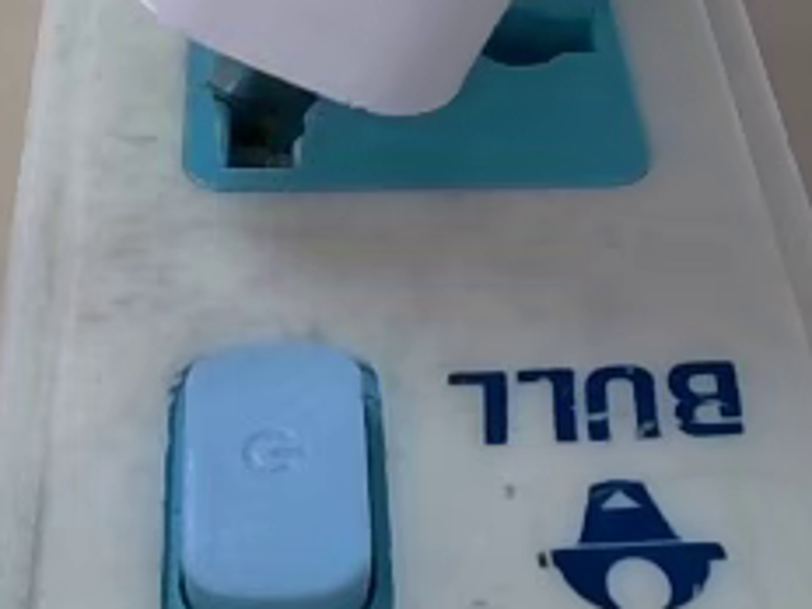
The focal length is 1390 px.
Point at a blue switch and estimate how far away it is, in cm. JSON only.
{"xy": [274, 509], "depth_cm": 7.7}
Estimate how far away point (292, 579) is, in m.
0.074
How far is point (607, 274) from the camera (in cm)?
8.9
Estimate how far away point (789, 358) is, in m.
0.085
